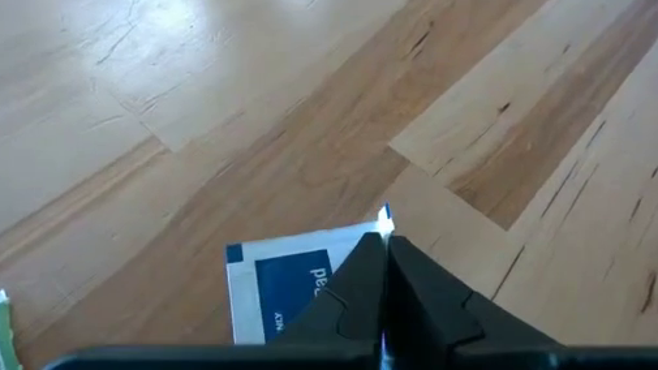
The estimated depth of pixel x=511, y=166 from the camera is 107 millimeters.
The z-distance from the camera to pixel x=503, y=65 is 124 millimeters.
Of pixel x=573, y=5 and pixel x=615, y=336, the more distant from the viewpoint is pixel x=573, y=5.
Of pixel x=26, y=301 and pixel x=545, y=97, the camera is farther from pixel x=545, y=97.
